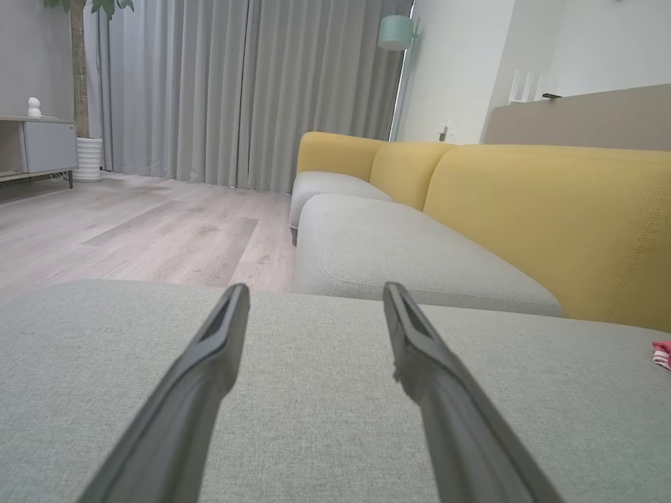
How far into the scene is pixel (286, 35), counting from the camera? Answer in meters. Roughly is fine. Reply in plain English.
The range from the camera to pixel (286, 35) is 3.29 m.
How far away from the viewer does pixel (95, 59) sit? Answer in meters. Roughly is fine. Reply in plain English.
The distance between the lens and pixel (95, 59) is 3.08 m.
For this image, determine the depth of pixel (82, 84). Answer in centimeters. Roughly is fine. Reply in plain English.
In camera coordinates, pixel (82, 84) has a depth of 265 cm.
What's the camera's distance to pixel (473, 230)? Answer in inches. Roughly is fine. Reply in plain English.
The range from the camera to pixel (473, 230) is 49 in.
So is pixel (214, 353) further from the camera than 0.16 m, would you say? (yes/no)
no
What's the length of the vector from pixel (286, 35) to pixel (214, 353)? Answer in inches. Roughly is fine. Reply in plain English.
Straight-line distance, pixel (286, 35) to pixel (214, 353): 152 in.
